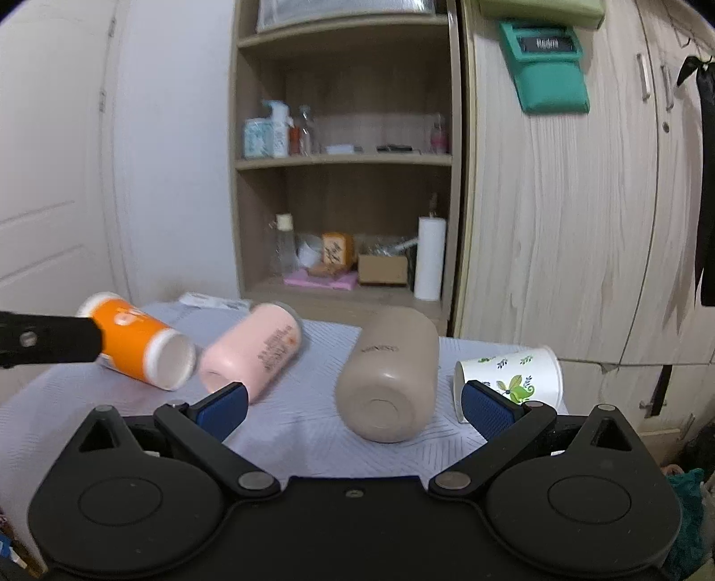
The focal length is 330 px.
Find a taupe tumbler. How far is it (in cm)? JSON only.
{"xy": [389, 376], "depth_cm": 21.4}
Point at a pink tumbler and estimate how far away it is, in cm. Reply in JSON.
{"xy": [250, 353], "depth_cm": 26.6}
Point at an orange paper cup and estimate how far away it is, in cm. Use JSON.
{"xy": [139, 347], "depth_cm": 26.2}
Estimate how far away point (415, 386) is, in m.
0.214
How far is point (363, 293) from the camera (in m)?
0.758
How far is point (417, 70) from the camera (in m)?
0.704
